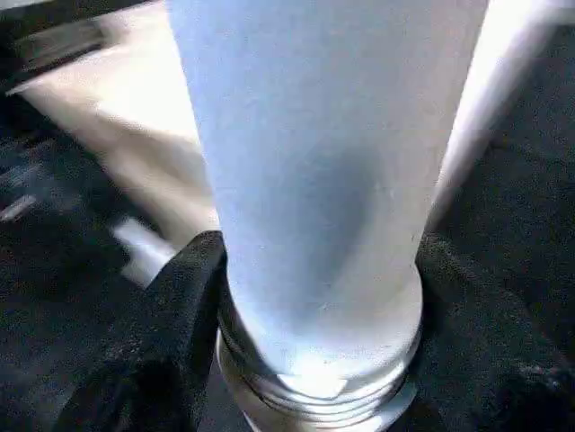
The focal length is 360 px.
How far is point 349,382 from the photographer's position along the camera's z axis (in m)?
0.078

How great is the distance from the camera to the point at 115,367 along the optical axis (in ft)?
0.197

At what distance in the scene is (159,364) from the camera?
61 mm

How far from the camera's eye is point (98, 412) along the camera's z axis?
0.056m

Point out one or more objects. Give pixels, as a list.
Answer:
- leg [314,162]
